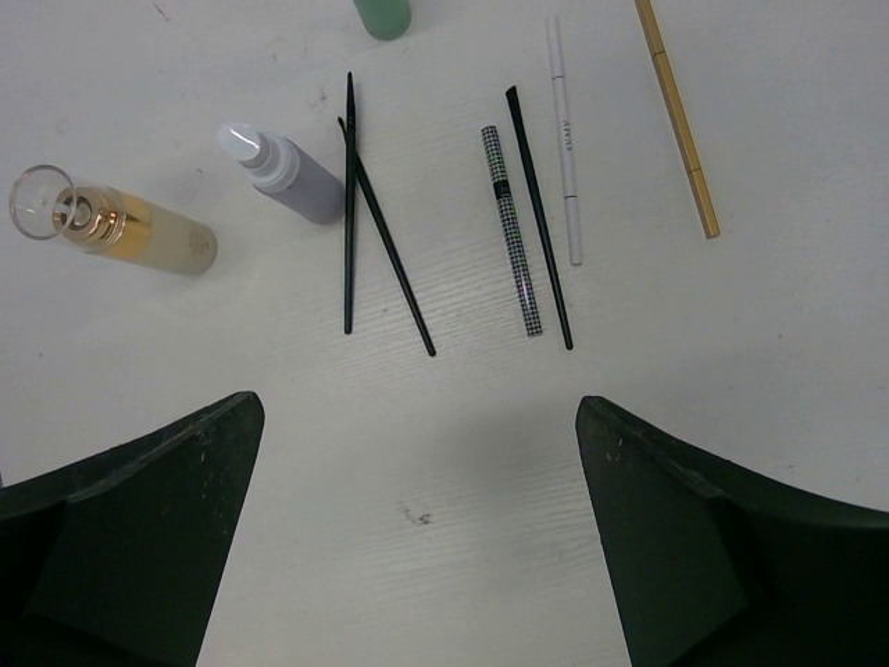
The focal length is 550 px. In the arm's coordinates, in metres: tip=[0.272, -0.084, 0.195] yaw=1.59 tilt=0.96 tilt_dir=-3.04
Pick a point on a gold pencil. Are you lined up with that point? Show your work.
Gold pencil: at (659, 59)
Where the gripper would land if lowered vertically: (465, 391)
Gap right in the image ≈ 0.115 m
Gap up in the image ≈ 0.195 m
Image right, in the arm's axes = (cos(yaw), sin(yaw)) = (cos(1.59), sin(1.59)) = (-0.019, 1.000)
Image up, in the arm's axes = (-sin(yaw), cos(yaw)) = (-1.000, -0.019)
Move = gap right × image right + gap up × image up = 0.115 × (-0.019, 1.000) + 0.195 × (-1.000, -0.019) = (-0.197, 0.111) m
Goal = tip + move = (0.272, -0.084) + (-0.197, 0.111) = (0.075, 0.027) m
Length of the move = √((-0.197)² + 0.111²) = 0.226 m
Lined up (within 0.02 m)? 0.226 ≥ 0.02, so no
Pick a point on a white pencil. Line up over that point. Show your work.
White pencil: at (557, 63)
Where the gripper would land if lowered vertically: (465, 391)
Gap right in the image ≈ 0.056 m
Gap up in the image ≈ 0.197 m
Image right, in the arm's axes = (cos(yaw), sin(yaw)) = (cos(1.59), sin(1.59)) = (-0.019, 1.000)
Image up, in the arm's axes = (-sin(yaw), cos(yaw)) = (-1.000, -0.019)
Move = gap right × image right + gap up × image up = 0.056 × (-0.019, 1.000) + 0.197 × (-1.000, -0.019) = (-0.198, 0.052) m
Goal = tip + move = (0.272, -0.084) + (-0.198, 0.052) = (0.074, -0.032) m
Length of the move = √((-0.198)² + 0.052²) = 0.205 m
Lined up before moving (within 0.02 m)? 0.205 ≥ 0.02, so no
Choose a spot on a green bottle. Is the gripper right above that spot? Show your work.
Green bottle: at (393, 27)
Where the gripper would land if lowered vertically: (465, 391)
Gap right in the image ≈ -0.043 m
Gap up in the image ≈ 0.222 m
Image right, in the arm's axes = (cos(yaw), sin(yaw)) = (cos(1.59), sin(1.59)) = (-0.019, 1.000)
Image up, in the arm's axes = (-sin(yaw), cos(yaw)) = (-1.000, -0.019)
Move = gap right × image right + gap up × image up = -0.043 × (-0.019, 1.000) + 0.222 × (-1.000, -0.019) = (-0.221, -0.047) m
Goal = tip + move = (0.272, -0.084) + (-0.221, -0.047) = (0.051, -0.131) m
Length of the move = √((-0.221)² + (-0.047)²) = 0.226 m
Lined up (within 0.02 m)? 0.226 ≥ 0.02, so no
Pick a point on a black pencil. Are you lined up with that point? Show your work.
Black pencil: at (510, 93)
Where the gripper would land if lowered vertically: (465, 391)
Gap right in the image ≈ 0.027 m
Gap up in the image ≈ 0.180 m
Image right, in the arm's axes = (cos(yaw), sin(yaw)) = (cos(1.59), sin(1.59)) = (-0.019, 1.000)
Image up, in the arm's axes = (-sin(yaw), cos(yaw)) = (-1.000, -0.019)
Move = gap right × image right + gap up × image up = 0.027 × (-0.019, 1.000) + 0.180 × (-1.000, -0.019) = (-0.181, 0.024) m
Goal = tip + move = (0.272, -0.084) + (-0.181, 0.024) = (0.091, -0.060) m
Length of the move = √((-0.181)² + 0.024²) = 0.183 m
Lined up (within 0.02 m)? 0.183 ≥ 0.02, so no
